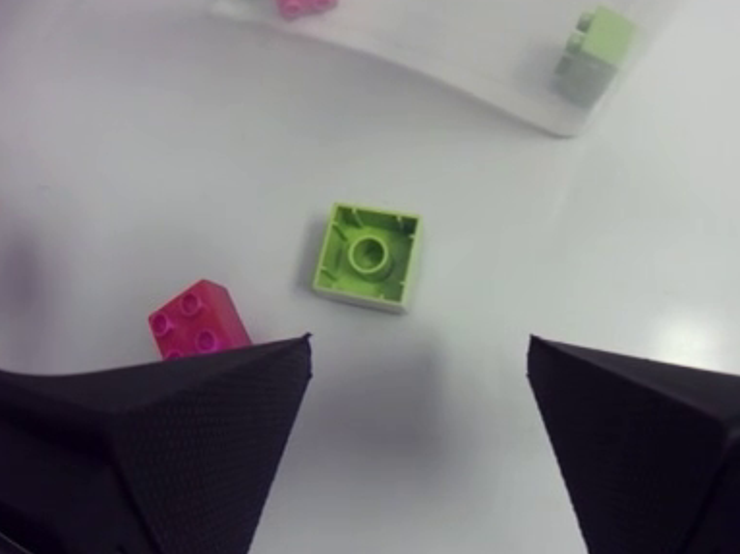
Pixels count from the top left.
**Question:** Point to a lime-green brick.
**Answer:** 366,255

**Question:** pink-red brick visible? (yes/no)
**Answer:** Yes.

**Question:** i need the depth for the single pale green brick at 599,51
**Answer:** 136 mm.

